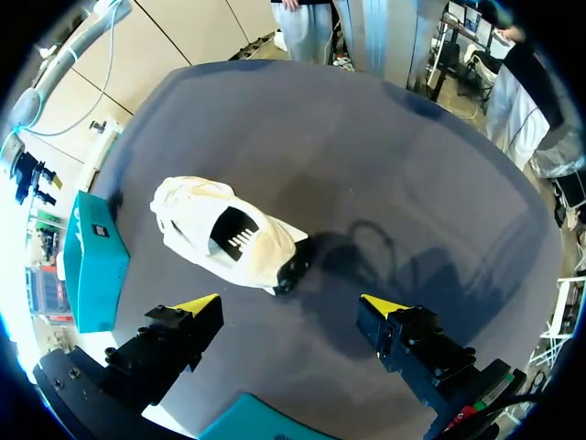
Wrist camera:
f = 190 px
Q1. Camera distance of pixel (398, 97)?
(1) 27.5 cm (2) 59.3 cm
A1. 1

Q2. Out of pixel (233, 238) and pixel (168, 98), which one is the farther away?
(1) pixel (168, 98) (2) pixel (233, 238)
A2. 1

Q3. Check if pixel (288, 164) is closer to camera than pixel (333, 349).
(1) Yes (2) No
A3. 2

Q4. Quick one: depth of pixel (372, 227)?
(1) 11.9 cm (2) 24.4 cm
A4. 2

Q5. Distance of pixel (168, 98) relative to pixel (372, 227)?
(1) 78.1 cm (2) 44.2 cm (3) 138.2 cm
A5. 1

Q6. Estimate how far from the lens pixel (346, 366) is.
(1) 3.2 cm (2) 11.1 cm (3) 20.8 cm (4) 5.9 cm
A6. 3

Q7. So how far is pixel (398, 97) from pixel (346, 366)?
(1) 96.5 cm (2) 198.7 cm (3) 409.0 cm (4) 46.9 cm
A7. 4

